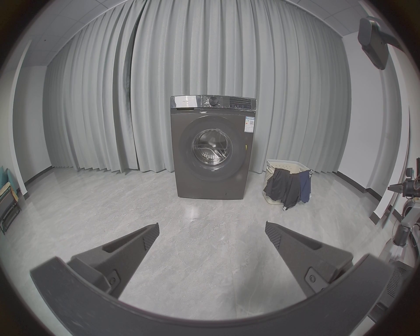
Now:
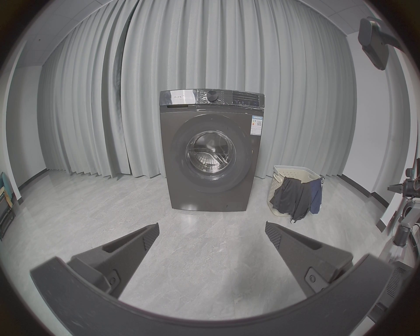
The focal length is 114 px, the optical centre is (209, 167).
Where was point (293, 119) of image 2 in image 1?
[287, 118]
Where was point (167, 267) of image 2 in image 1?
[174, 243]
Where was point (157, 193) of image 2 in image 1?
[163, 185]
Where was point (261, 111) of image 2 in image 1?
[253, 112]
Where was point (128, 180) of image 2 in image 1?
[136, 175]
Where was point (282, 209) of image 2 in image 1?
[274, 196]
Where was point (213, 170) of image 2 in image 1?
[214, 162]
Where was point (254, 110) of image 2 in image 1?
[247, 112]
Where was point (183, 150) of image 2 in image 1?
[188, 146]
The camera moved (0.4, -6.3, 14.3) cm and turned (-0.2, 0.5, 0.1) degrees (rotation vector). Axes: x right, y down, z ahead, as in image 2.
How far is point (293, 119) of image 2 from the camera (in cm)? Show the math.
In image 1: (287, 118)
Lens distortion: too large to triangulate
Depth by eye ~ 110.4 cm
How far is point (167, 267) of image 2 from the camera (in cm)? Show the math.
In image 1: (174, 243)
Lens distortion: too large to triangulate
Depth by eye ~ 45.8 cm
